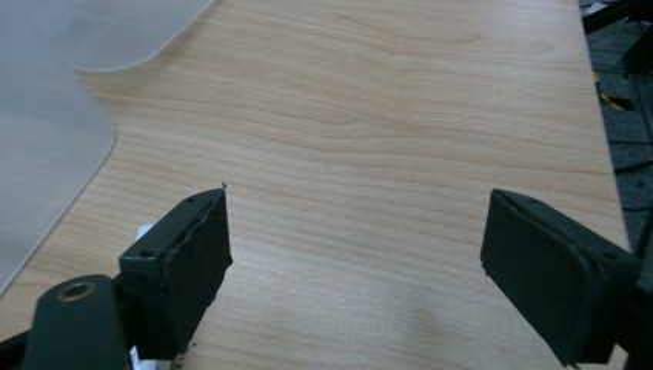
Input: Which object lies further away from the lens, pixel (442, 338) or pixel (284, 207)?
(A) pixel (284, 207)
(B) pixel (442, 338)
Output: A
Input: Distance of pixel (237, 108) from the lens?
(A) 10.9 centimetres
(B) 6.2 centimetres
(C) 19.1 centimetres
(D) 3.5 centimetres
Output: C
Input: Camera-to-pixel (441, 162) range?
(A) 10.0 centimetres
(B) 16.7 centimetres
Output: B
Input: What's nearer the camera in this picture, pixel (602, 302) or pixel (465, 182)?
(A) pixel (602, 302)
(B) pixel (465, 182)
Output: A
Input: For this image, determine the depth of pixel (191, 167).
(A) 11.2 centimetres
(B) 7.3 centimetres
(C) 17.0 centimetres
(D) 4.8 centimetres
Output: C
